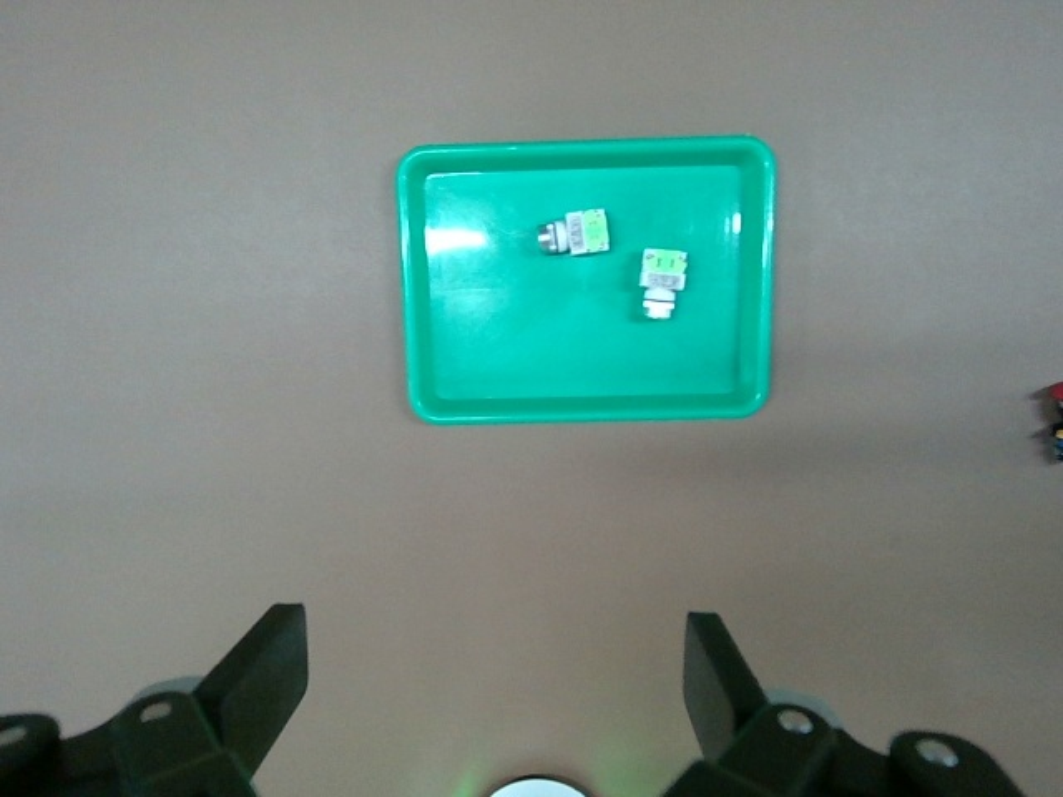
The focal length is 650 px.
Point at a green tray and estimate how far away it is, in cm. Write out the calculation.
Location: (429, 357)
Opposite edges: (403, 284), (771, 276)
Apparent size = √((771 − 403)² + (284 − 276)²) = 368 px
Physical size ≈ 33.8 cm
Distance from the camera = focal length × physical size ÷ apparent size = 650 × 33.8 ÷ 368 = 59.7 cm
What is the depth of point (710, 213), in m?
0.60
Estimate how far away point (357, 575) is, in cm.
66.4
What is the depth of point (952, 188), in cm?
59.0
